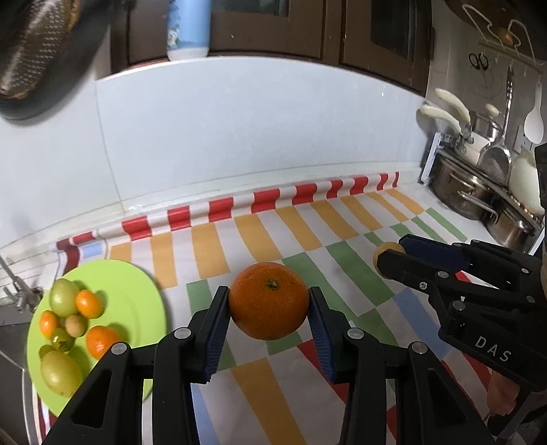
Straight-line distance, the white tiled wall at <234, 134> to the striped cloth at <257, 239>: 6 in.
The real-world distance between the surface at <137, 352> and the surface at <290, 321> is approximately 3 in.
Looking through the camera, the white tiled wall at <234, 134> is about 12 in away.
